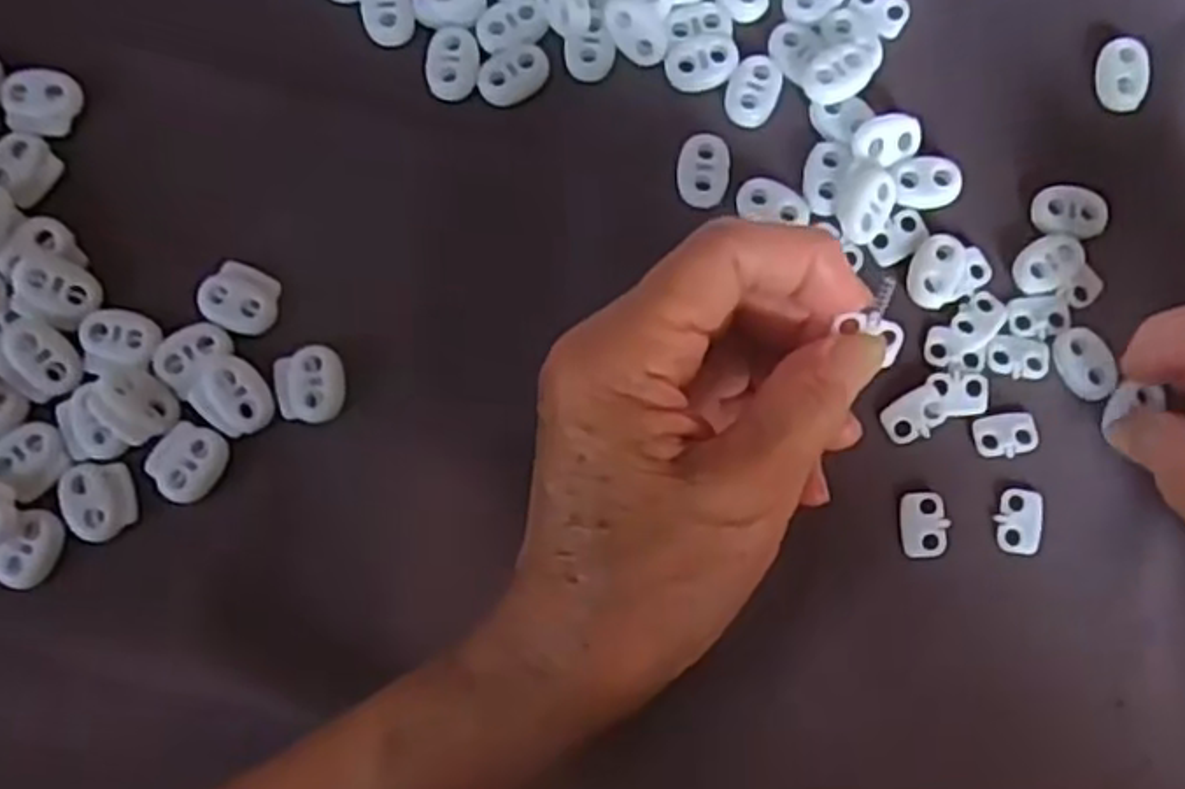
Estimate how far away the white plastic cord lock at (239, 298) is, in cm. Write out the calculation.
Endpoints: (201, 281), (276, 322)
True size ~ 2.5 cm
Size in pixels = sqrt((276 - 201)**2 + (322 - 281)**2) = 85 px
Focal length ~ 1030 px
Distance = focal length * true size / size in pixels = 1030 * 2.5 / 85 = 30.3 cm
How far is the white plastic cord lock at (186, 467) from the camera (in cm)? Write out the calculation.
Endpoints: (217, 432), (163, 496)
True size ~ 2.4 cm
Size in pixels = sqrt((217 - 163)**2 + (496 - 432)**2) = 84 px
Distance = focal length * true size / size in pixels = 1030 * 2.4 / 84 = 29.4 cm
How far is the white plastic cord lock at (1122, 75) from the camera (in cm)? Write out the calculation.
Endpoints: (1122, 36), (1122, 113)
True size ~ 2.4 cm
Size in pixels = 113 - 36 = 77 px
Distance = focal length * true size / size in pixels = 1030 * 2.4 / 77 = 32.1 cm
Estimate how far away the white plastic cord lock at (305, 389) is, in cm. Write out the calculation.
Endpoints: (310, 344), (310, 424)
True size ~ 2.3 cm
Size in pixels = 424 - 344 = 80 px
Distance = focal length * true size / size in pixels = 1030 * 2.3 / 80 = 29.6 cm
